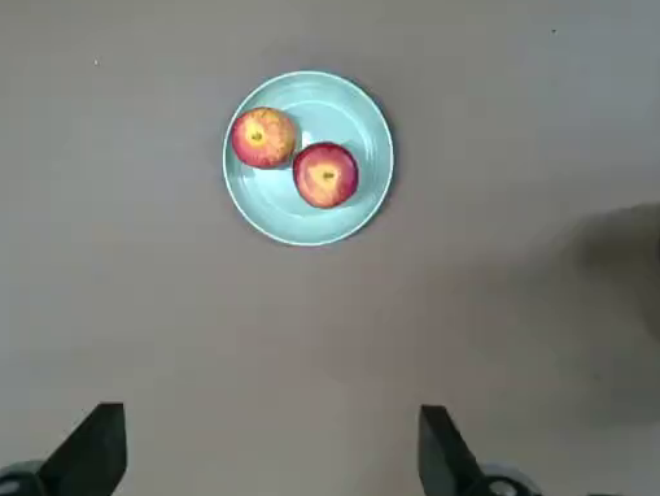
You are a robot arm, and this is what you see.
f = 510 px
Query: Ignore everything else; how wide is the red apple seen at (323, 165) (mm)?
Result: 67 mm
Query: how wide would u say the small round pale green plate is
In mm, please.
Result: 199 mm
Query: Estimate the real-world distance between the red apple seen at (323, 165) and the small round pale green plate seen at (330, 109). In mm, please.
Result: 84 mm
